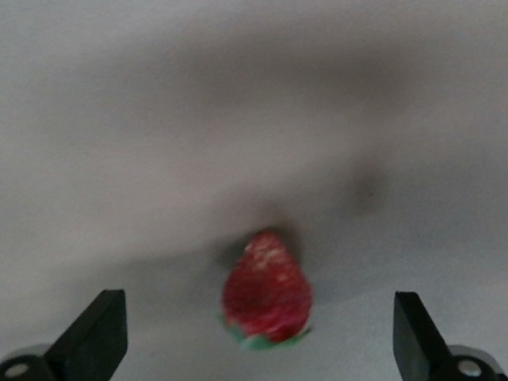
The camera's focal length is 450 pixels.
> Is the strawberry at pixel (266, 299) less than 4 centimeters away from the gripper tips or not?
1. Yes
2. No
1
